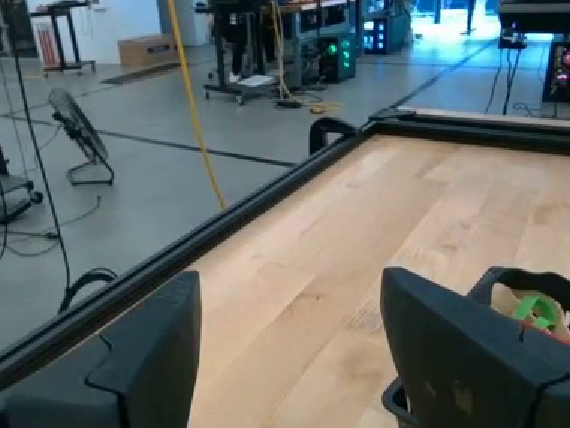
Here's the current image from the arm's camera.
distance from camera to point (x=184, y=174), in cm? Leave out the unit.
295.5
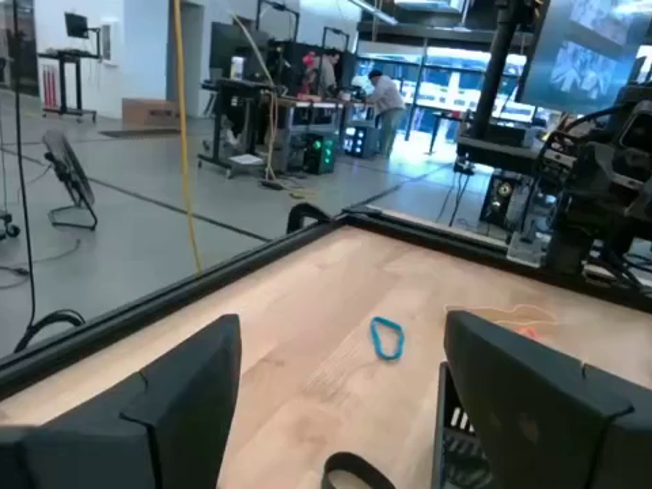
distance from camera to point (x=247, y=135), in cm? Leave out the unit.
467.3
